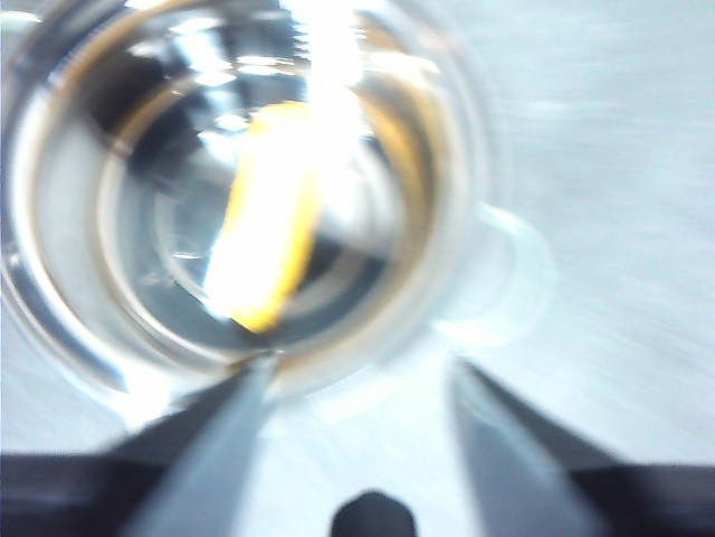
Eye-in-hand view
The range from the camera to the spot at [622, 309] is 385 millimetres.
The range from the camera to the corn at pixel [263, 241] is 302 millimetres.
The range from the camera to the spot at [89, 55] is 257 millimetres.
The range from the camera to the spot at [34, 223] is 240 millimetres.
